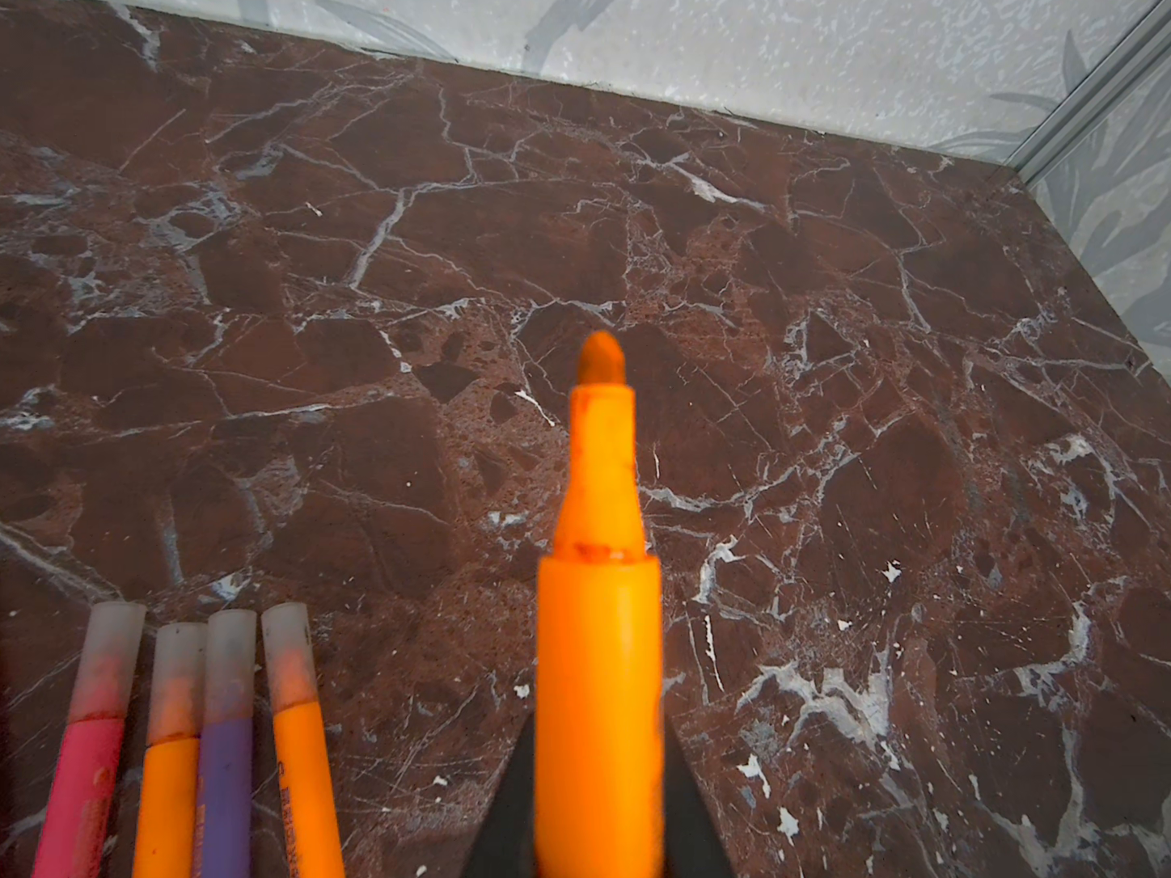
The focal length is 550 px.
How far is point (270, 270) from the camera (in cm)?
28.6
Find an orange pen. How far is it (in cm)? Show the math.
Position in the image: (598, 664)
Endpoints: (537, 626), (661, 626)
Size in the image = 661 − 537 = 124 px
Physical size ≈ 1.4 cm
Depth = focal length × physical size / size in the image = 550 × 1.4 / 124 = 6.2 cm
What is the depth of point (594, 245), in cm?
36.5
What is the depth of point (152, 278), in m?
0.266
